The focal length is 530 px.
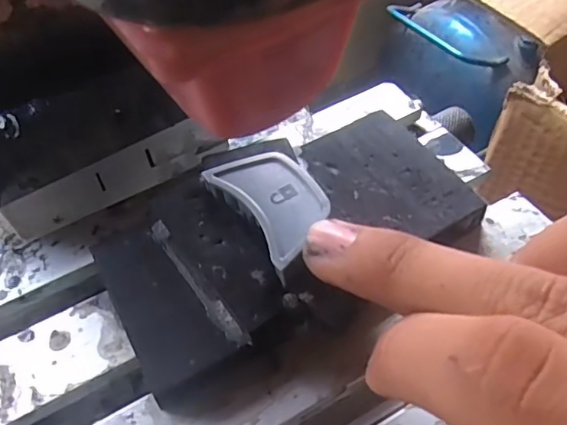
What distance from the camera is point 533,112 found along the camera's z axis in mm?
284

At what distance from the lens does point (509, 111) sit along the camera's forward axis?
296 mm

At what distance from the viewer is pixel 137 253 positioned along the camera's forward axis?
0.150 m

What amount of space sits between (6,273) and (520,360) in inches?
5.67

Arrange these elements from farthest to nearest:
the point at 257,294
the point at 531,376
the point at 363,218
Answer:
the point at 363,218
the point at 257,294
the point at 531,376

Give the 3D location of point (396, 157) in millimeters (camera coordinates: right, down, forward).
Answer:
(35, -17, 168)

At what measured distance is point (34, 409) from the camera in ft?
0.443

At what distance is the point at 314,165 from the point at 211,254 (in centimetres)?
4.8

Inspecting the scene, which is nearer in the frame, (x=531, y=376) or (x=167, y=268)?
(x=531, y=376)

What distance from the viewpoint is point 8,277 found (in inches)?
6.29

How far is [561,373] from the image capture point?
0.075 m

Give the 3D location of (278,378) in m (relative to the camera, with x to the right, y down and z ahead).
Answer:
(-0.001, 0.043, 0.137)

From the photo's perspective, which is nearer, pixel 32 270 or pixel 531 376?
pixel 531 376

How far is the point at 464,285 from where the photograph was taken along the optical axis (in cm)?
10.2

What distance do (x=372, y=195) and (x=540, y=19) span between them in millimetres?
202

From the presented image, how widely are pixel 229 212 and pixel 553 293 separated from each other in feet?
0.265

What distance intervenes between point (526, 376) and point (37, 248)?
0.470ft

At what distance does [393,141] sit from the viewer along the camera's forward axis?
0.563 ft

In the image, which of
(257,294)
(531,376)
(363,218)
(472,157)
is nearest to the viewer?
(531,376)

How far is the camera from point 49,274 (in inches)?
6.32

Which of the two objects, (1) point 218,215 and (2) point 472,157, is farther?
(2) point 472,157

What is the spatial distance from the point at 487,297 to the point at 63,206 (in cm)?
17.8

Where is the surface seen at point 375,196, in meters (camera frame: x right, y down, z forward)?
(0.027, -0.005, 0.158)
